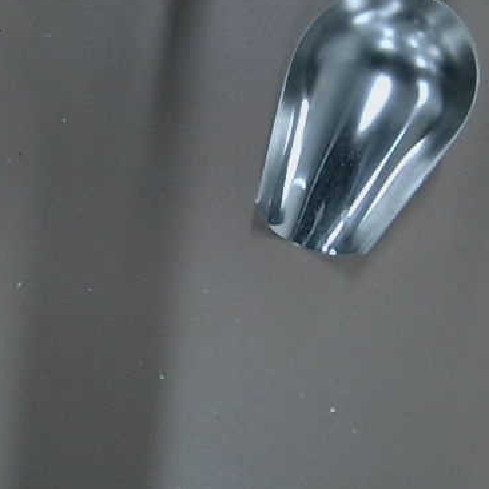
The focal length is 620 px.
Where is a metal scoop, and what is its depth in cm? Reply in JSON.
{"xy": [382, 76], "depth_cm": 32.9}
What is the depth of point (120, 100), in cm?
37.0
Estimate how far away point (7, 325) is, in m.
0.374
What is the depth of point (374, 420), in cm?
36.4
